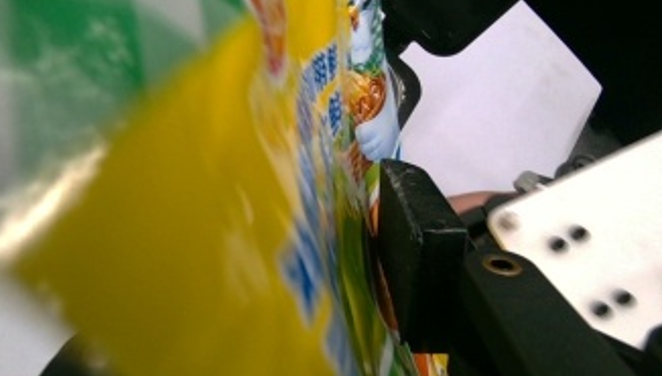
Query: what is distance of the point at x=482, y=45 to the camera
No need to be exact.
Result: 443 mm
Query: How far from the camera would you say the point at x=423, y=82 is? No need to be exact.
Result: 394 mm
Query: Depth reading at the point at x=514, y=137? No need to be exact.
Result: 424 mm
Query: Which one's further back, the point at x=449, y=112 or the point at x=634, y=293?
Result: the point at x=449, y=112
Query: Estimate how far from the lens the point at x=650, y=281 is. No need to be exact.
Result: 132 mm
Query: What depth does the camera see the point at x=520, y=208 at? No need to be exact.
Result: 148 mm
